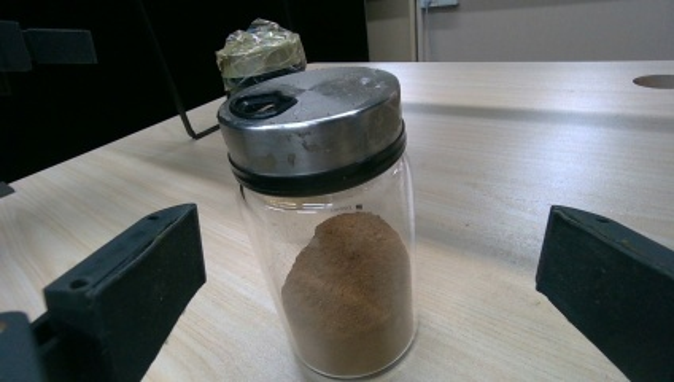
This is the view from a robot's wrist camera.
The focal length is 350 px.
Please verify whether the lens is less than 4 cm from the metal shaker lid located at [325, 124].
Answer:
nope
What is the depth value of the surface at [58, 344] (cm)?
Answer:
5.4 cm
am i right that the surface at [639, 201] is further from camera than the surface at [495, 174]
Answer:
nope
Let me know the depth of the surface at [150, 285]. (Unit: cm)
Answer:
6.9 cm
